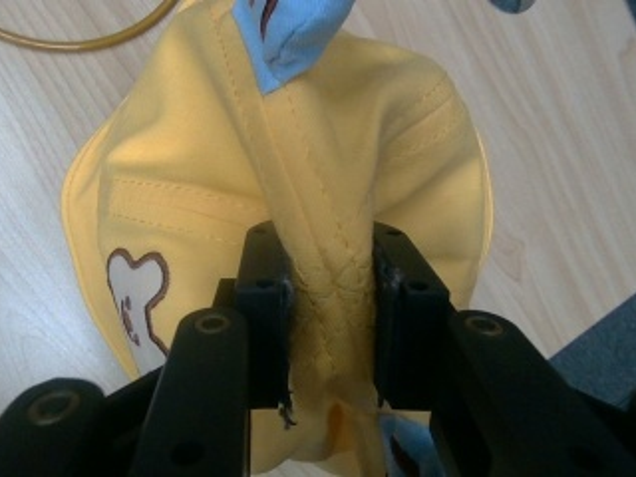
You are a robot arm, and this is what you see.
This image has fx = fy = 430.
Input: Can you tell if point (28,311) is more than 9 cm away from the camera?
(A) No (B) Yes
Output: (B)
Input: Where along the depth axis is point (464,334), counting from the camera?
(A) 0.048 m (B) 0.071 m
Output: (B)
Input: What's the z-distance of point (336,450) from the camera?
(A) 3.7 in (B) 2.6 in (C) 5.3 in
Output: (A)
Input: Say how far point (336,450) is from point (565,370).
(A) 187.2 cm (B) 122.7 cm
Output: (B)
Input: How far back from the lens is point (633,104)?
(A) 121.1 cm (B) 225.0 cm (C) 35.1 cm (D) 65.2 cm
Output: (C)
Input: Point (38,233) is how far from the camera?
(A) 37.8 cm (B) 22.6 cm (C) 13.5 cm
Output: (B)
